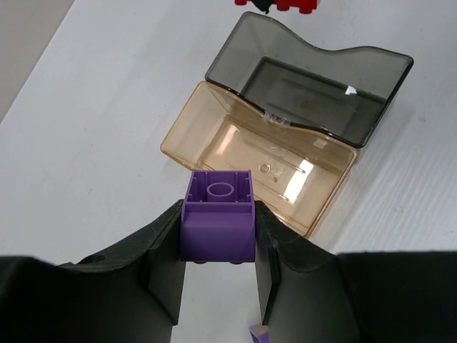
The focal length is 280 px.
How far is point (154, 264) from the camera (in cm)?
8.0
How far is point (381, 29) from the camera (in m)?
0.284
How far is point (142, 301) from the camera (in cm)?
7.0
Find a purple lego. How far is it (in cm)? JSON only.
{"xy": [218, 216], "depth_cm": 12.1}
